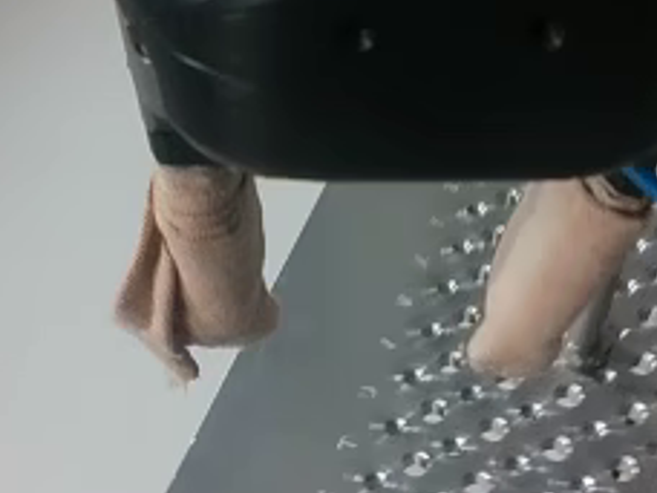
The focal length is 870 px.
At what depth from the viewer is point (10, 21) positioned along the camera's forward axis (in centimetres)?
45.4

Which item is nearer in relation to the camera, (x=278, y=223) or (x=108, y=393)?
(x=108, y=393)

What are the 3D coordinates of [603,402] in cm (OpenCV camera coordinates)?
(9.1, 5.1, 28.7)

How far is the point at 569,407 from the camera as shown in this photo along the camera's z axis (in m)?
0.287

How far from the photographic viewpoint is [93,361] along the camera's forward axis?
0.315 metres

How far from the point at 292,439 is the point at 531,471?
3.05 inches

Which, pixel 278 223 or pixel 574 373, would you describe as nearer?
pixel 574 373

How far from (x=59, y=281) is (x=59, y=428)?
0.065 metres

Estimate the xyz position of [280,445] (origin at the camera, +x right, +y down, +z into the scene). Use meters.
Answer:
(-0.016, 0.066, 0.287)

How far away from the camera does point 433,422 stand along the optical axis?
0.288 metres

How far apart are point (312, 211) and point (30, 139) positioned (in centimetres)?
13.7

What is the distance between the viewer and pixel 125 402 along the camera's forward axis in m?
0.304

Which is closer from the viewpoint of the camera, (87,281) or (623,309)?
(623,309)

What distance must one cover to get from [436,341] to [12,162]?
8.02 inches

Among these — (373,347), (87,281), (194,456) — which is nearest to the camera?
(194,456)

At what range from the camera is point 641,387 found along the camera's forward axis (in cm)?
29.0

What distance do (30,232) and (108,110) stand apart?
0.242ft

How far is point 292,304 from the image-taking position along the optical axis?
32.3 centimetres

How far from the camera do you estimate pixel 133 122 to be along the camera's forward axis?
39.4 cm

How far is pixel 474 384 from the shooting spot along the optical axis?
296mm

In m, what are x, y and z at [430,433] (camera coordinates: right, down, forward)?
(0.033, 0.061, 0.285)

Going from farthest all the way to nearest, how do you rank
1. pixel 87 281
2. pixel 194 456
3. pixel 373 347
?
pixel 87 281 > pixel 373 347 > pixel 194 456
